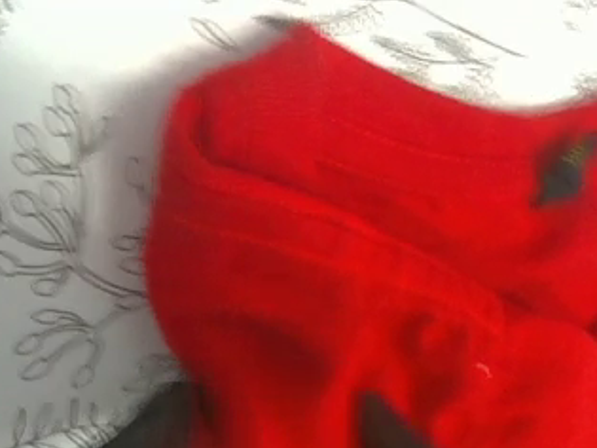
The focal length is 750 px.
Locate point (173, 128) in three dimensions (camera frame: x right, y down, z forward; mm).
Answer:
(-22, -16, 132)

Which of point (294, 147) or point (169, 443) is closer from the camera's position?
point (169, 443)

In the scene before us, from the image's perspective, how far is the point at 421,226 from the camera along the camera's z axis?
170 millimetres

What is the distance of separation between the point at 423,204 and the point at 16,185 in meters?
0.087

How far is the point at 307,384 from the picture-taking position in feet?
0.514

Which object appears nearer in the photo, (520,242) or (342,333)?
(342,333)

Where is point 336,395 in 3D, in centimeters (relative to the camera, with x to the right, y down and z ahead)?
(0.8, 3.7, 16.0)

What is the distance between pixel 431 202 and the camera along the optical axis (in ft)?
0.555

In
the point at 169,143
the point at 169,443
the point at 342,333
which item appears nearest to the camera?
the point at 169,443

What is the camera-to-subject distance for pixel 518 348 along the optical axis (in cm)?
18.7

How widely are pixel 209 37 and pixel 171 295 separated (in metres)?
0.048

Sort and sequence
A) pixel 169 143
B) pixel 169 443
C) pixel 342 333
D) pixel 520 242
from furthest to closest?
pixel 520 242, pixel 342 333, pixel 169 143, pixel 169 443

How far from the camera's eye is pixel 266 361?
0.500 ft

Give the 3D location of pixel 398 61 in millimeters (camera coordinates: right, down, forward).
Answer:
(20, -33, 157)

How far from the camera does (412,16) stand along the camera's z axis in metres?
0.156

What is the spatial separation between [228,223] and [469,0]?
0.230 feet

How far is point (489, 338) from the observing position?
180 millimetres

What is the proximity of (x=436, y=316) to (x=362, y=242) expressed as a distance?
0.097ft

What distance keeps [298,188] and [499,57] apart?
5.7 centimetres

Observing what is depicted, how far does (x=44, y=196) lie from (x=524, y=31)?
110 mm

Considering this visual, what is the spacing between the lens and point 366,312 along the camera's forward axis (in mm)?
159

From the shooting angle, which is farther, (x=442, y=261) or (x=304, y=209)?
(x=442, y=261)

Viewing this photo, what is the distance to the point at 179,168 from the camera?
13.4cm
